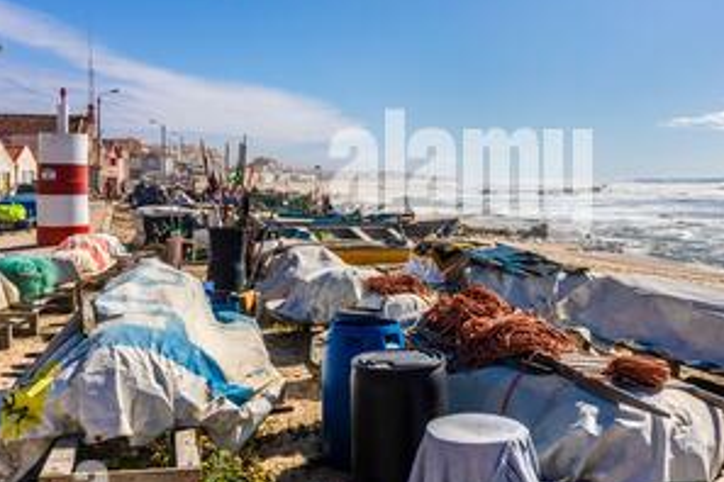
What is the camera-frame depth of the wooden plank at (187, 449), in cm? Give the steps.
Edge pixels: (186, 428), (187, 471)
Actual size across the line of sight: about 26.8 cm
Apparent size = sqrt((187 - 186)^2 + (471 - 428)^2) = 43 px
Focal length: about 770 px
Depth = focal length * actual size / apparent size = 770 * 26.8 / 43 = 479.9 cm
